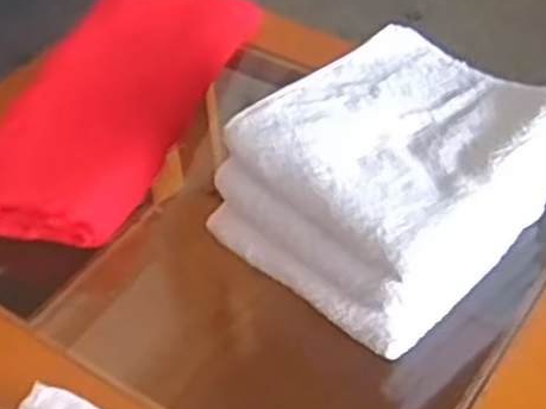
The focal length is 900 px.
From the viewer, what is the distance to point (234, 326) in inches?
38.79

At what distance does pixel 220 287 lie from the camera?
3.241 feet

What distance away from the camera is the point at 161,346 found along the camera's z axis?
3.280 ft

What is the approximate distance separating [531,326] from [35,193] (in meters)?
0.346

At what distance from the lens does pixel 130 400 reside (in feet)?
1.850

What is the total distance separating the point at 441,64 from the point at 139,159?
236 millimetres

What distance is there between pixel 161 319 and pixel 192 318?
3.6 cm

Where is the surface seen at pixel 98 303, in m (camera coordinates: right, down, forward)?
(-0.197, 0.112, 1.008)

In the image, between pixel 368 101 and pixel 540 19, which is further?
pixel 540 19

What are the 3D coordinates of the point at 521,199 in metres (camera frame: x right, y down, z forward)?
(0.173, -0.004, 0.628)

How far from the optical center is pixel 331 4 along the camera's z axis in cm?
153.8

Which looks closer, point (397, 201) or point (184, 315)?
point (397, 201)

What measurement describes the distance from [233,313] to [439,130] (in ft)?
1.480

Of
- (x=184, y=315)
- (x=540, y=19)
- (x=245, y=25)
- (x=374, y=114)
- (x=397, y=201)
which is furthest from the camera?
(x=540, y=19)

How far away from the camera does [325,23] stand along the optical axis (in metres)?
1.536

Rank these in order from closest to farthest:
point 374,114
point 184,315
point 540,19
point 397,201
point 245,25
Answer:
point 397,201
point 374,114
point 245,25
point 184,315
point 540,19

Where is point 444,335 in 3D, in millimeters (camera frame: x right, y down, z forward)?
(123, 94, 647)

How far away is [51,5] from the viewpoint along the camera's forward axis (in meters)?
1.569

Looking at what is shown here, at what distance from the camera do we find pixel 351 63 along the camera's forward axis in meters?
0.643

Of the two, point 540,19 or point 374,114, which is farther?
point 540,19

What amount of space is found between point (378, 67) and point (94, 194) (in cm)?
22.2

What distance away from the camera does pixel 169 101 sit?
734mm

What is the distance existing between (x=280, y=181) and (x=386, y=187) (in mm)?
69
